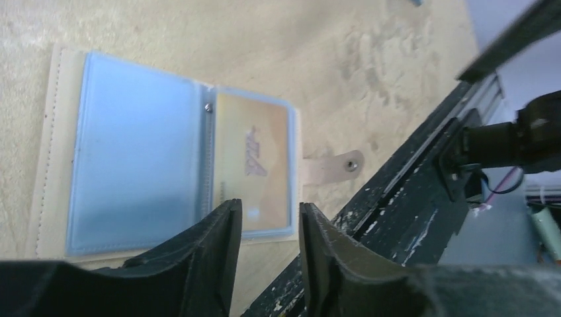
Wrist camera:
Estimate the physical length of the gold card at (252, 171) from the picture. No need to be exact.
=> 9 centimetres
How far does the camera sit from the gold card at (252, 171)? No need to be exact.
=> 19 centimetres
